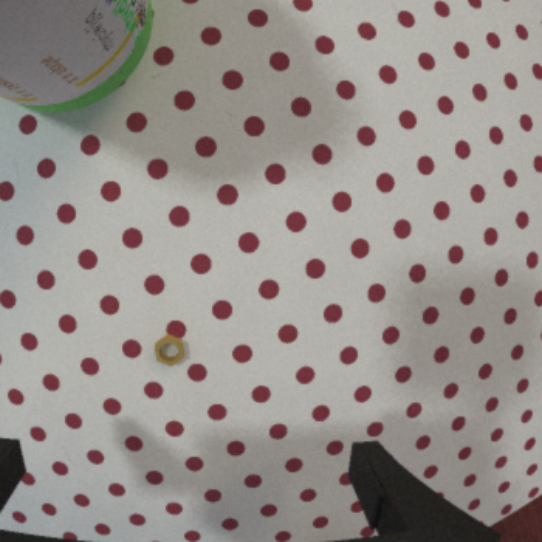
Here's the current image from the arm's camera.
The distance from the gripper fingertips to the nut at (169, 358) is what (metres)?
0.05 metres
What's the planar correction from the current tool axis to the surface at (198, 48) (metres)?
right 0.00 metres; up 0.12 metres
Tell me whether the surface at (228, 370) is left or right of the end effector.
right
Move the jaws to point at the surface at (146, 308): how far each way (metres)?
left 0.02 metres; up 0.03 metres
